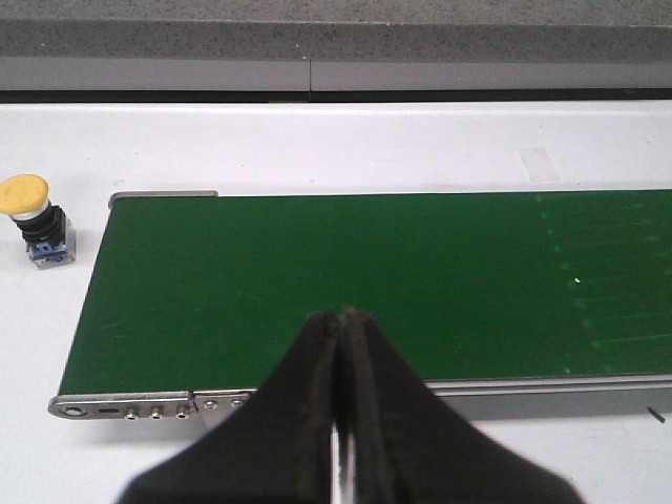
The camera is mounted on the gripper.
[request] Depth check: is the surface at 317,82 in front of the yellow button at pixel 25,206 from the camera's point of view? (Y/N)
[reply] N.
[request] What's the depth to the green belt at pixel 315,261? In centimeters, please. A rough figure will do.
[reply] ~35 centimeters.
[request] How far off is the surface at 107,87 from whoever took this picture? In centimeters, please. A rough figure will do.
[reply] ~55 centimeters.
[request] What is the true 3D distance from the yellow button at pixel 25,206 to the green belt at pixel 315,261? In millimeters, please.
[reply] ~212 millimeters.
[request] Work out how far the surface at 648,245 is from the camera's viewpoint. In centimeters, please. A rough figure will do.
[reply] ~37 centimeters.
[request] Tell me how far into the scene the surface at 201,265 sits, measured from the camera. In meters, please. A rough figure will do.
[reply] ~0.35 meters.
